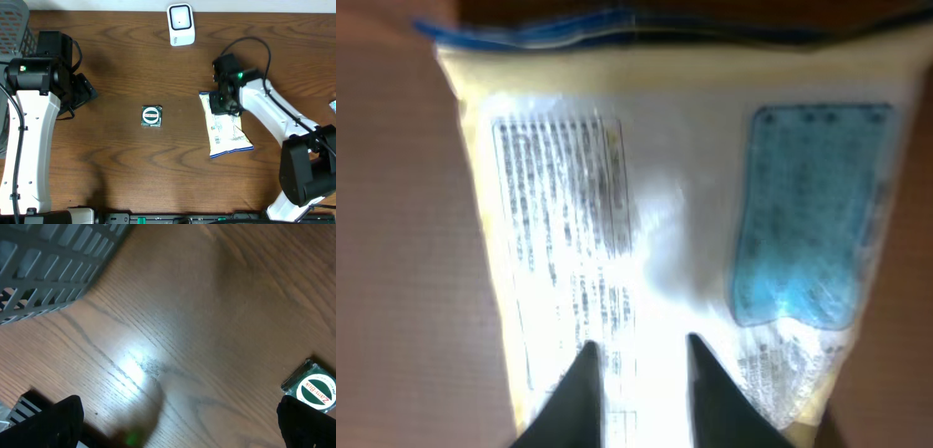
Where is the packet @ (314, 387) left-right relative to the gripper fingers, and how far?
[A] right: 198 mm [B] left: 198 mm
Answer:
A
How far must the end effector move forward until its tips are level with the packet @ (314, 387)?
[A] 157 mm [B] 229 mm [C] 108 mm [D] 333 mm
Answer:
A
